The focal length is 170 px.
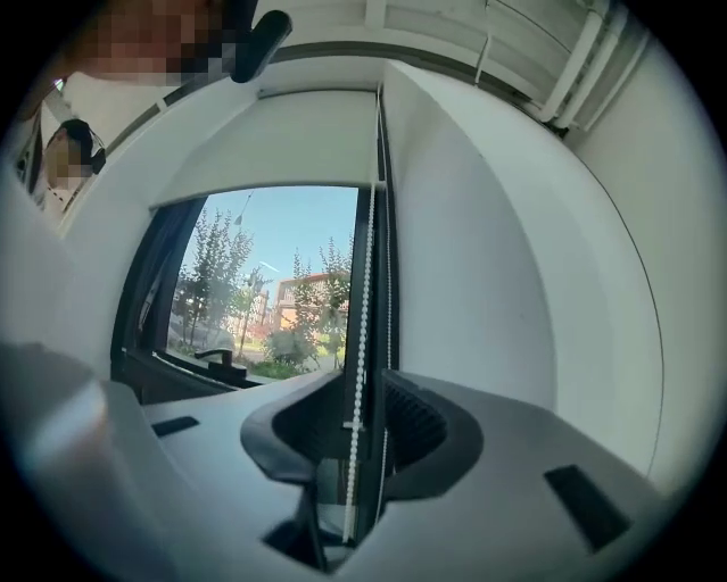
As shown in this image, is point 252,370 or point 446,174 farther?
point 252,370

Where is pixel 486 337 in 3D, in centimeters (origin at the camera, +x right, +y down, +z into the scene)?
(6.8, 2.6, 8.2)

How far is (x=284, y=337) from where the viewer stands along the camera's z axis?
379 millimetres

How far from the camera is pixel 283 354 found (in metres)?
0.372

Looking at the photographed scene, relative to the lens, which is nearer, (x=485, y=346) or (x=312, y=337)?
(x=485, y=346)

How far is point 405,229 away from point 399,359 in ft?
0.710

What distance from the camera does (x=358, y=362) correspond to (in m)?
0.278

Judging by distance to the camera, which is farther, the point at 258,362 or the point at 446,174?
the point at 258,362

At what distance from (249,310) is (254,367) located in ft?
0.465

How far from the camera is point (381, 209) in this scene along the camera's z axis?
0.343m

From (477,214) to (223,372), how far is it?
0.549 metres

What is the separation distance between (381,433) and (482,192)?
305 millimetres

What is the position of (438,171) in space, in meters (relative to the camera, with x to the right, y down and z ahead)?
(0.075, -0.120, 0.143)

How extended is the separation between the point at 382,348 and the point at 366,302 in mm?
87

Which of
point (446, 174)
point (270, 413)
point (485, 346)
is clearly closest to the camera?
point (270, 413)

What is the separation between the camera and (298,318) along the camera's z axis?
388 mm

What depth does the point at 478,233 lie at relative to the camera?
9.1cm

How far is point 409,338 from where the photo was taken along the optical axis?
0.736 ft

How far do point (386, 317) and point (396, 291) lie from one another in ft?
0.158

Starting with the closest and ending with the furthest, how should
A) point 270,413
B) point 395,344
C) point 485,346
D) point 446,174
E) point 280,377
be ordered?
point 270,413 → point 485,346 → point 446,174 → point 395,344 → point 280,377

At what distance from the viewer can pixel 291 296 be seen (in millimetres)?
397

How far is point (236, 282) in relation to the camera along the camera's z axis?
1.301 feet

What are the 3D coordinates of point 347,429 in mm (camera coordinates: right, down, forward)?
(-27, 235, 247)
